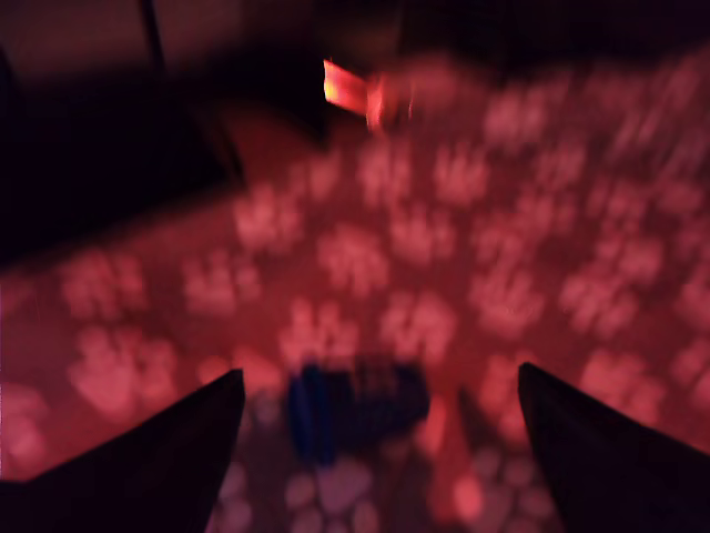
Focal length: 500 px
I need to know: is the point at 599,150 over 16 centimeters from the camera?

Yes.

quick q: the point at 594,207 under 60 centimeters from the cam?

Yes.

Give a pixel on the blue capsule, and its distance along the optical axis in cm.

355,405, 15.8 centimeters

